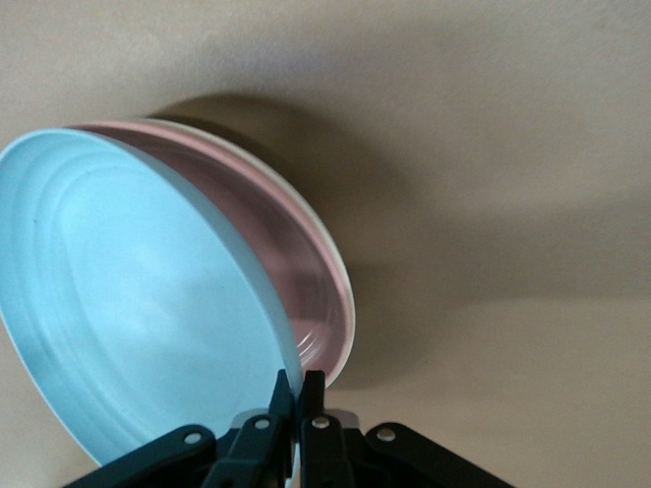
- In this image, which is closer: the pale pink plate at pixel x=306, y=264 or pixel x=420, y=36?
- pixel x=420, y=36
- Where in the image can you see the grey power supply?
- I can't spot any grey power supply.
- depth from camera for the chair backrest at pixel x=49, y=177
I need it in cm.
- I don't see the chair backrest anywhere in the frame.
- distance from pixel x=603, y=328 to pixel x=379, y=384 (cm)?
- 13.2 centimeters
- What's the camera's distance to the light blue plate at pixel x=132, y=305 (cm)?
- 18.5 centimeters
